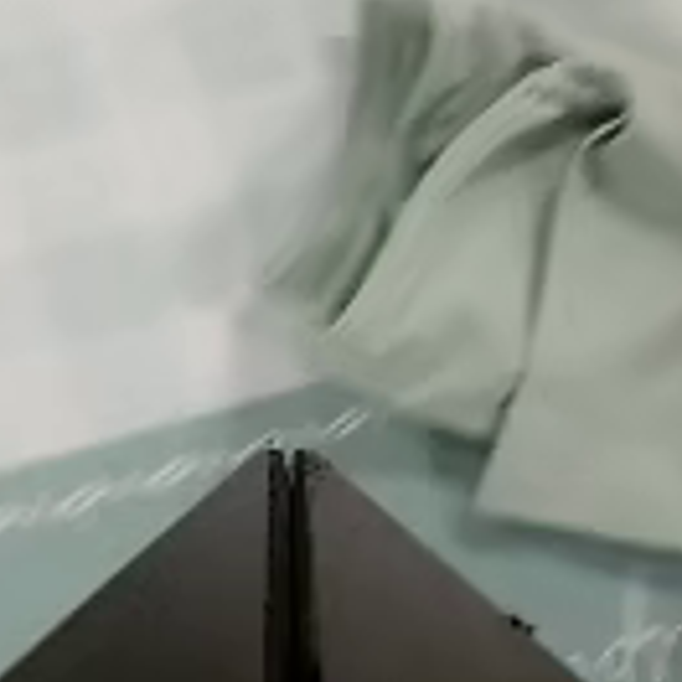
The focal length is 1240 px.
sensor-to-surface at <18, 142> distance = 458mm.
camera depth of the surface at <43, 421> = 460mm.
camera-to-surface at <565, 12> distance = 497mm.
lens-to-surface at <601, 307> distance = 499mm.
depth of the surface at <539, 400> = 493mm.
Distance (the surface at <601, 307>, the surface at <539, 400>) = 45mm.
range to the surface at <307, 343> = 478mm.
